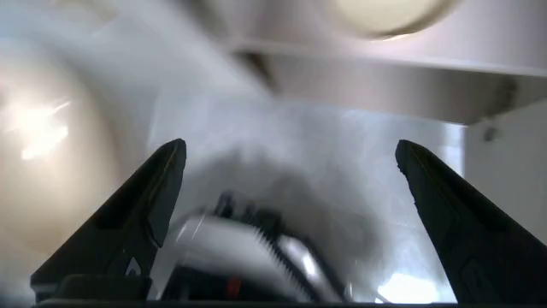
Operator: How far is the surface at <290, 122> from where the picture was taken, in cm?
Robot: ~74.0 centimetres
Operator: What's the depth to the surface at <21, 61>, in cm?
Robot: ~50.7 centimetres
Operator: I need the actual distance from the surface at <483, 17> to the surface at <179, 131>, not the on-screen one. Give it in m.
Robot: ~0.744 metres
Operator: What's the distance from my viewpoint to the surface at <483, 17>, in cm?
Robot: ~27.5 centimetres
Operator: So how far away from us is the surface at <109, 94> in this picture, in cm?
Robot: ~70.3 centimetres
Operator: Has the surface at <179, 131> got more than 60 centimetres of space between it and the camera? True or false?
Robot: true
